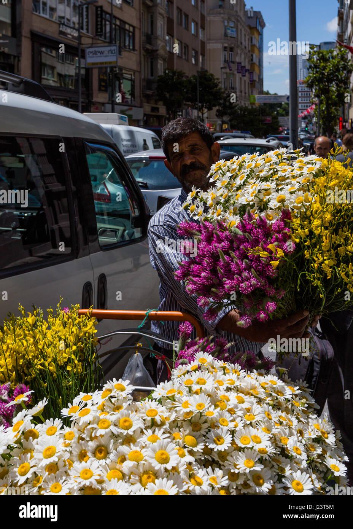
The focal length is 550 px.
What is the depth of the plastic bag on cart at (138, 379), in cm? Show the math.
Opposite edges: (130, 357), (148, 396)
Actual size ≈ 17.5 cm
Apparent size = √((148 − 130)² + (396 − 357)²) = 43 px
Depth = focal length × actual size / apparent size = 550 × 17.5 / 43 = 223.8 cm
